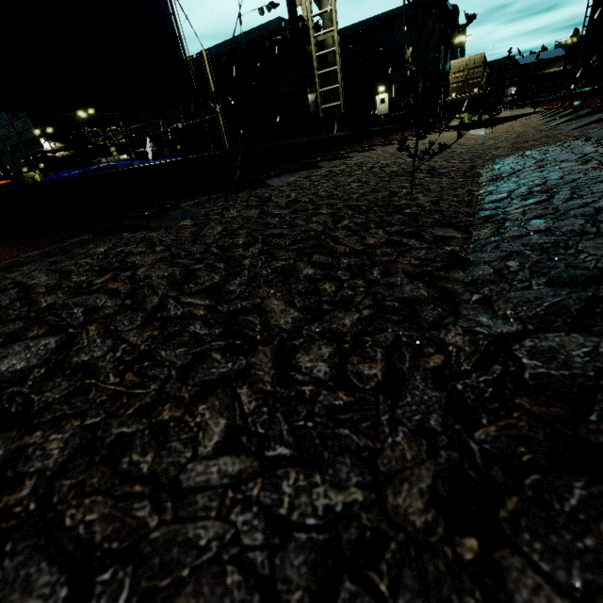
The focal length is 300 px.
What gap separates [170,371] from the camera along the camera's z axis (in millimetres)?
446

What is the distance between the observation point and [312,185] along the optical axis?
154cm

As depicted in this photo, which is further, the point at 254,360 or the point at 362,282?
the point at 362,282

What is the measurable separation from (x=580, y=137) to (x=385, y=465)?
2.38m

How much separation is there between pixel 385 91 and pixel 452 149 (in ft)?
150

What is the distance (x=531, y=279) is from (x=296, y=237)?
0.58 meters

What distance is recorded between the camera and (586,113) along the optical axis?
2.53m

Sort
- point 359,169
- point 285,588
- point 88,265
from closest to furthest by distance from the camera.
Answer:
point 285,588, point 88,265, point 359,169

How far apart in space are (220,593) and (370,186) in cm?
153

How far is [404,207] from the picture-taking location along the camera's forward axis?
1144 mm

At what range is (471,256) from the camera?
79 centimetres

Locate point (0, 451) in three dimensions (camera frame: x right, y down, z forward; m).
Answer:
(-0.34, 0.17, 0.35)

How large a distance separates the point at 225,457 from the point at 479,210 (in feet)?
3.98

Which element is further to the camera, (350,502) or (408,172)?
(408,172)

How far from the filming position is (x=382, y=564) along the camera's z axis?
0.82 ft

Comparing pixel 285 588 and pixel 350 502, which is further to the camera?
pixel 350 502

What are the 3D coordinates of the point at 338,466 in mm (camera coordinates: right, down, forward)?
(39, 175, 319)

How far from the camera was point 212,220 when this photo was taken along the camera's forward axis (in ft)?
3.52

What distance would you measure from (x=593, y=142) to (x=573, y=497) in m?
2.10

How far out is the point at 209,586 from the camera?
9.5 inches

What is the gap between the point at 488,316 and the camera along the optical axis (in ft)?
1.68

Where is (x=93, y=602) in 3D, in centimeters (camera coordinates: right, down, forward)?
(-16, 24, 24)

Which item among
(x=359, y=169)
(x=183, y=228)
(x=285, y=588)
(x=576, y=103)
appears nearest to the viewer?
(x=285, y=588)
